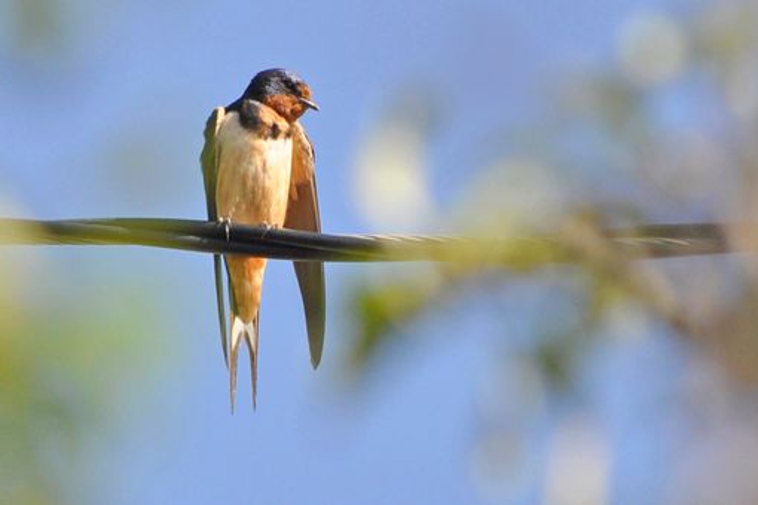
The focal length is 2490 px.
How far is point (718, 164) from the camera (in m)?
0.634
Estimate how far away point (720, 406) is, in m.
0.610
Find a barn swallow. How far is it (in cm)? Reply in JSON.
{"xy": [268, 199], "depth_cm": 119.9}
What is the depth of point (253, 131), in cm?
120.9
